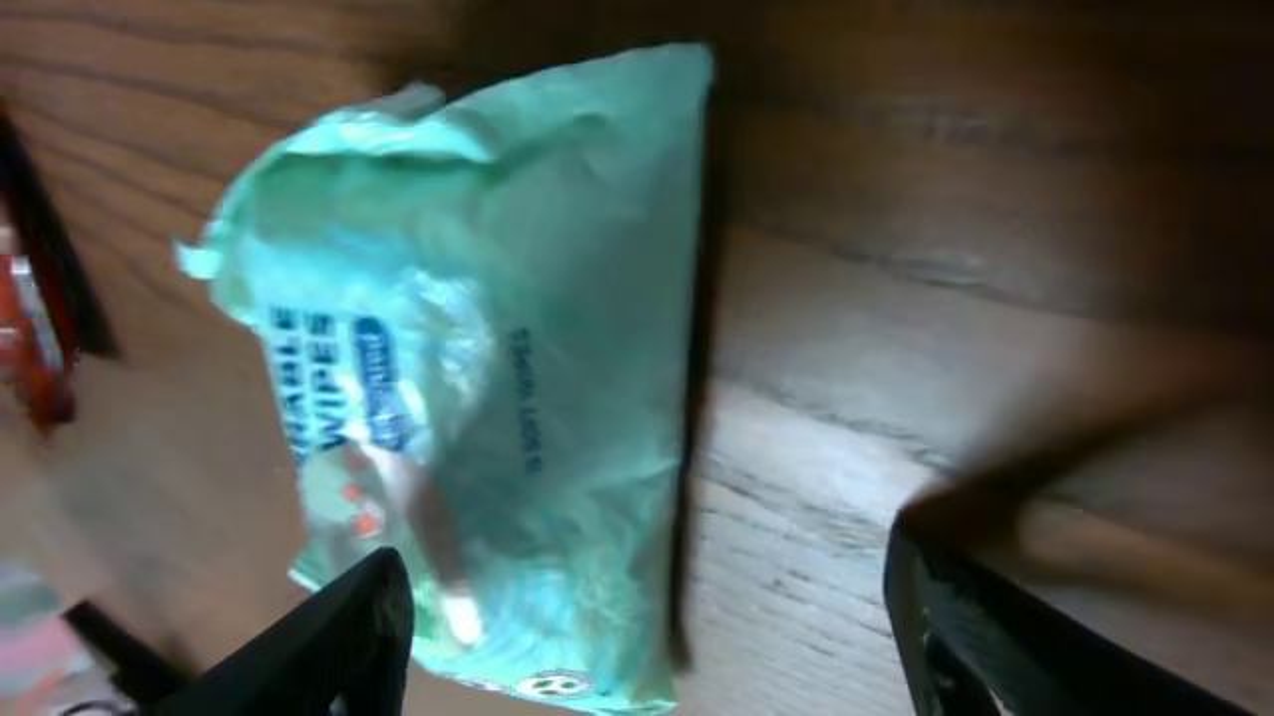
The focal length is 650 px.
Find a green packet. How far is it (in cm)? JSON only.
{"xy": [500, 378], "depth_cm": 8.8}
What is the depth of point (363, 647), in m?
0.081
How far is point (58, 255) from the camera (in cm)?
21.7
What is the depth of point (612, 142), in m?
0.078
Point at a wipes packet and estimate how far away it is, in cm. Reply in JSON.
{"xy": [500, 339], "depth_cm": 8.5}
